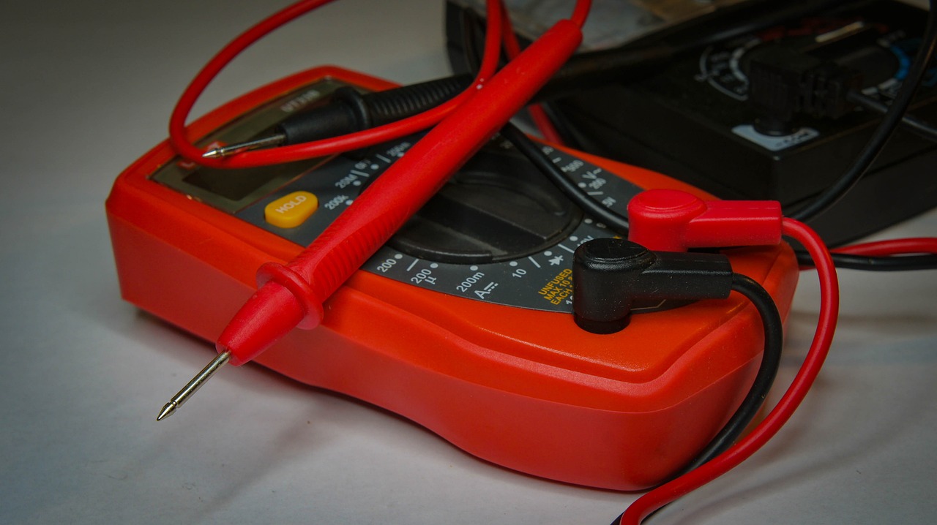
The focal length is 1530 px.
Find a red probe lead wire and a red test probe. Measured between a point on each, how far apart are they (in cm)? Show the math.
Red probe lead wire: pixel (785, 401), depth ≈ 29.3 cm
Red test probe: pixel (381, 209), depth ≈ 31.3 cm
Offset in the image plane ≈ 8.7 cm
Depth offset = 31.3 - 29.3 = 2.0 cm
Straight-line distance = √(offset in the image plane² + depth offset²) = √(8.7² + 2.0²) = 8.9 cm
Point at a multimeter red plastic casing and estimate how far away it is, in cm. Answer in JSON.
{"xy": [463, 338], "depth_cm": 30.1}
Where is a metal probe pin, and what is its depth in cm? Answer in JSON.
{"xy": [246, 146], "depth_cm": 34.0}
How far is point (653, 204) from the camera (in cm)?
30.7
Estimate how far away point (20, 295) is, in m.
0.372
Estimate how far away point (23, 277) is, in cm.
37.9
